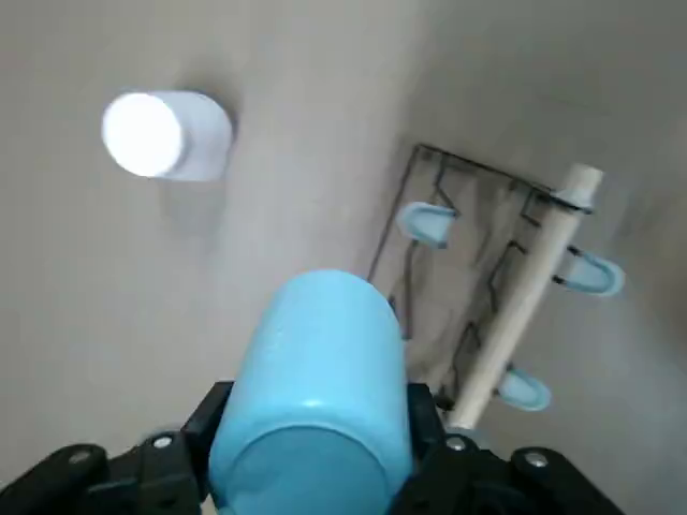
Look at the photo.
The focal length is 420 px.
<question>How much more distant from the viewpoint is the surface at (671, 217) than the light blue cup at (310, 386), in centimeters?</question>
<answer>Approx. 24.1 cm.</answer>
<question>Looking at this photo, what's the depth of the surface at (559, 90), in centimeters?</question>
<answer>Approx. 33.3 cm.</answer>
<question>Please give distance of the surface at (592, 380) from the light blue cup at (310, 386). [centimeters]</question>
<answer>Approx. 38.9 cm.</answer>
